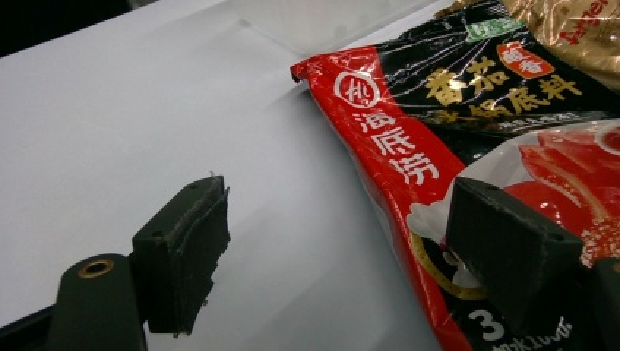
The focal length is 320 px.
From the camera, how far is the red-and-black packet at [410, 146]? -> about 14.5 centimeters
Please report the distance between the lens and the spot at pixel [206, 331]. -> about 12.6 centimeters
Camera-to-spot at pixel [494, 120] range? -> about 15.2 centimeters
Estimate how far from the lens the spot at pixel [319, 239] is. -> about 14.7 centimeters
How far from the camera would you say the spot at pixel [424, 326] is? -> about 11.9 centimeters
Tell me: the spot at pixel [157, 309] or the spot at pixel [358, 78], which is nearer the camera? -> the spot at pixel [157, 309]
